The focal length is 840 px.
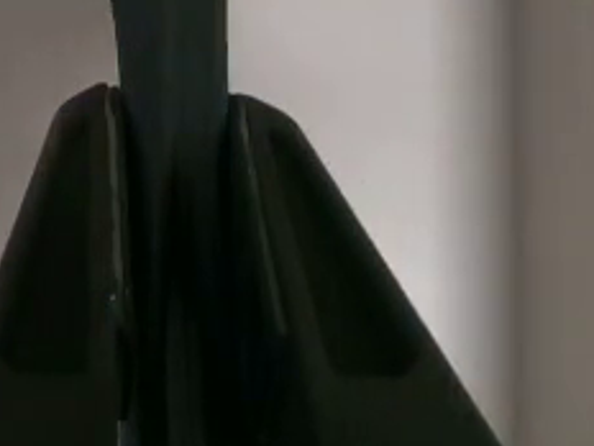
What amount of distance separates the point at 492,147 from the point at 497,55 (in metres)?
0.032

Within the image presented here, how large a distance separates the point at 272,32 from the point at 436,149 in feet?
0.235

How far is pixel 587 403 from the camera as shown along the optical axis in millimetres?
293

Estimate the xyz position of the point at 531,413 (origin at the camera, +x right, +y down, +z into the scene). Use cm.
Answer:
(7.8, 6.5, 32.1)

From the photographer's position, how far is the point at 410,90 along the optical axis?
30.7cm

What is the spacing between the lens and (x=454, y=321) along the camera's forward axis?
0.323 meters

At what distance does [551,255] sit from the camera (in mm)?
305

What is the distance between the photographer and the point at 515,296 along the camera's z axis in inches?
12.81

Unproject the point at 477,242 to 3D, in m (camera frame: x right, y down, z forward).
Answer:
(0.062, 0.006, 0.320)

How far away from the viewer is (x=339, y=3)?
0.970 ft

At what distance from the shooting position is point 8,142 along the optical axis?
276mm

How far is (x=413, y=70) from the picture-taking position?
306 mm

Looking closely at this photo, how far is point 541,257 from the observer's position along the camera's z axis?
0.311m

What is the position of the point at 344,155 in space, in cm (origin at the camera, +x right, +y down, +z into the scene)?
(1.5, -2.4, 30.6)
